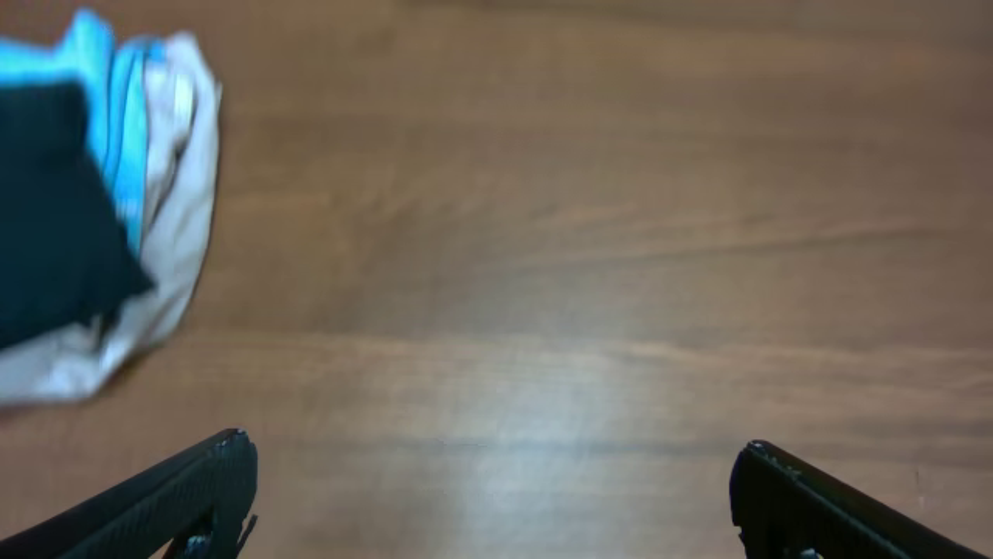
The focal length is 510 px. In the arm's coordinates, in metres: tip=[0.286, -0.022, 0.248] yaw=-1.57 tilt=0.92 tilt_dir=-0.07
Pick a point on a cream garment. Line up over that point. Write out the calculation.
Cream garment: at (56, 367)
Spot straight below the gripper: (454, 510)
Offset right in the image ~ -0.237 m
Offset up in the image ~ 0.070 m
Image right, in the arm's axes = (cos(yaw), sin(yaw)) = (cos(-1.57), sin(-1.57)) = (0.001, -1.000)
Image up, in the arm's axes = (-sin(yaw), cos(yaw)) = (1.000, 0.001)
Move = offset right * image right + offset up * image up = -0.237 * (0.001, -1.000) + 0.070 * (1.000, 0.001) = (0.070, 0.237) m
Target = tip + move = (0.286, -0.022) + (0.070, 0.237) = (0.356, 0.215) m
Distance to move = sqrt(0.070**2 + 0.237**2) = 0.247 m
Already lined up (within 0.02 m)? 0.247 >= 0.02, so no
